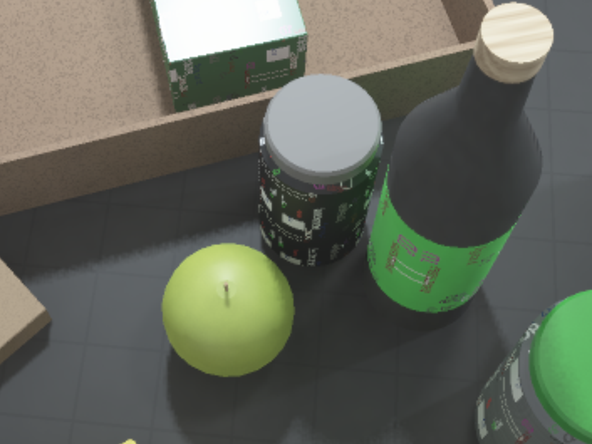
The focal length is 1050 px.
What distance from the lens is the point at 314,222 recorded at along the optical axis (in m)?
0.651

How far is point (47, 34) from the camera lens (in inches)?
31.16

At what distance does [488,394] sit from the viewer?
2.125ft

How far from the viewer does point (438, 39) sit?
2.625 ft

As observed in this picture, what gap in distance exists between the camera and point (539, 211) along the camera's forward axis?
750mm

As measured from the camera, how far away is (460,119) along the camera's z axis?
19.87 inches

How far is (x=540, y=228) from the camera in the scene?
29.35 inches

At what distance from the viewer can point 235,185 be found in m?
0.750
